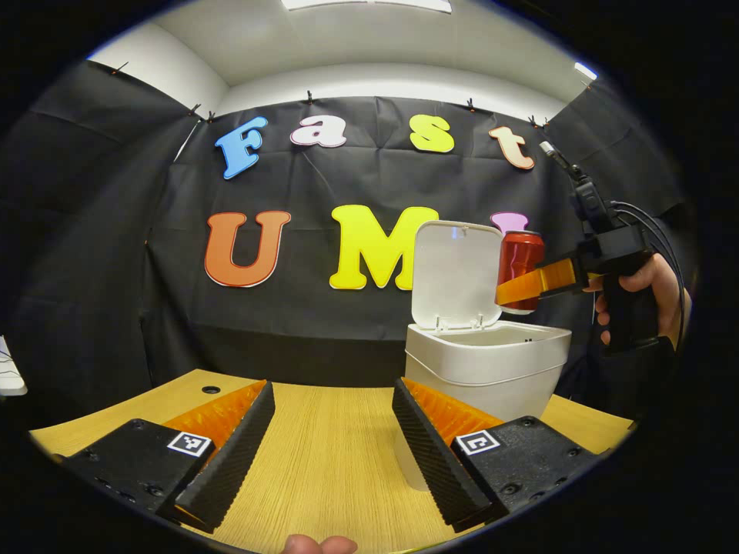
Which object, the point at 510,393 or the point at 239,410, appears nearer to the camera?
the point at 239,410

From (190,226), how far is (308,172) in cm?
46.5

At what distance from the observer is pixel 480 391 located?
194 millimetres

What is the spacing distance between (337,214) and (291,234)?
0.531ft

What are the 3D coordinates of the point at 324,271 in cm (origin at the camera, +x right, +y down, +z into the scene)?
(-13.2, -2.0, 71.8)

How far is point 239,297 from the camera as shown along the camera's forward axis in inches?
25.93

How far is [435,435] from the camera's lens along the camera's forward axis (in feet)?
0.261

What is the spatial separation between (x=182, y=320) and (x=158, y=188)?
1.885 feet

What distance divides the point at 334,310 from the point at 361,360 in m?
0.183

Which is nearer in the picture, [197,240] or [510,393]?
[510,393]

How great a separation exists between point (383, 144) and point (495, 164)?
46.5cm

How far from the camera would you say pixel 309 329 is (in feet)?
2.196

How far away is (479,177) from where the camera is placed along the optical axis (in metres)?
0.820

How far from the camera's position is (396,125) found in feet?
2.711

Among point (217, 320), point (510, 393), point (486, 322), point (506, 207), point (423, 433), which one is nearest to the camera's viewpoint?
point (423, 433)

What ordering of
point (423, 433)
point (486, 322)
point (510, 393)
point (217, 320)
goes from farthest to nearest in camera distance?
point (217, 320) > point (486, 322) > point (510, 393) > point (423, 433)

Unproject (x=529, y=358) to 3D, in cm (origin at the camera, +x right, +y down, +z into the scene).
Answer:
(16.4, 8.9, 19.7)

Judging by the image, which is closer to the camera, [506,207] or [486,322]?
[486,322]

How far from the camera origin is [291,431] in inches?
14.83

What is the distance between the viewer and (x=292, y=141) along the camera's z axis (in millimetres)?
767

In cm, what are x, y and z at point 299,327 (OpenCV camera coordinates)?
(-19.8, 16.4, 66.6)

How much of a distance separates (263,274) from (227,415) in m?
0.667

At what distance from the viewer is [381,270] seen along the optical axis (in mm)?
739
